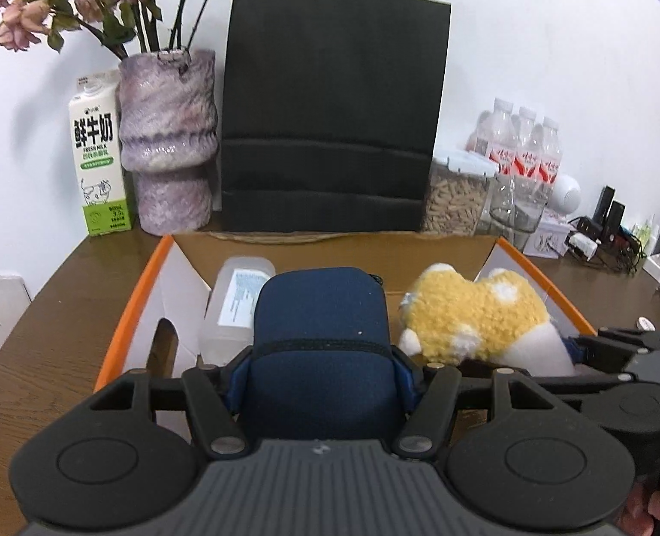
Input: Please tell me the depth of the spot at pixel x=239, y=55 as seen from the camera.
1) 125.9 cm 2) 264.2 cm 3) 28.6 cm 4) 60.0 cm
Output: 3
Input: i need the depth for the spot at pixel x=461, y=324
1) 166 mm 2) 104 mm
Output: 1
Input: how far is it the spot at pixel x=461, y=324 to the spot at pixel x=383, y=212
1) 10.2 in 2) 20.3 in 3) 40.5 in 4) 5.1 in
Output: 1
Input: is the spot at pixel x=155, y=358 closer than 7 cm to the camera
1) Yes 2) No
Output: 2
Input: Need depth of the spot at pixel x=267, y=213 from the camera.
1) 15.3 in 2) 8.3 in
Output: 1
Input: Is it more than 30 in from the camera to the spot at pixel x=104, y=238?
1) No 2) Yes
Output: 1
